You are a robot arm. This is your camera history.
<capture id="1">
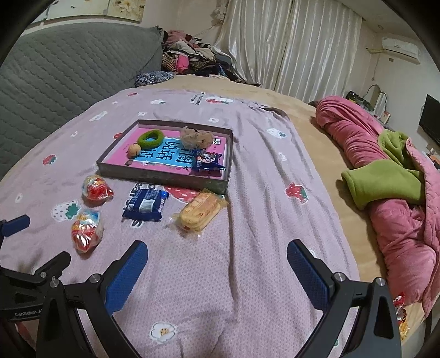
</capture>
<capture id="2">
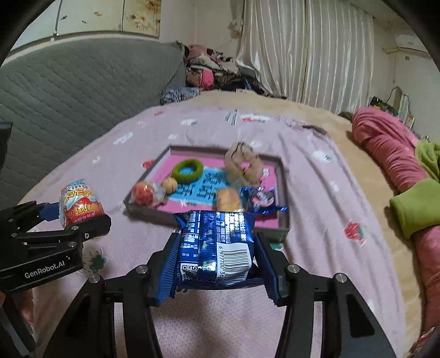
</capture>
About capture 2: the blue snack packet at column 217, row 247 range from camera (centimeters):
10
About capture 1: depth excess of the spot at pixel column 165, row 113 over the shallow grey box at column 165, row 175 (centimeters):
22
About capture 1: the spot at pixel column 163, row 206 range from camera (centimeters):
29
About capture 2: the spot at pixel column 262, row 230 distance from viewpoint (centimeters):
25
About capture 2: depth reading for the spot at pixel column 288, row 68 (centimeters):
179
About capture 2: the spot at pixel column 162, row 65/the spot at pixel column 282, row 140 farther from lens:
spot at pixel column 162, row 65
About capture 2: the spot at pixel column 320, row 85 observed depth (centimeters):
181
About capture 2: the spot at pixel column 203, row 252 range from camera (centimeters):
10
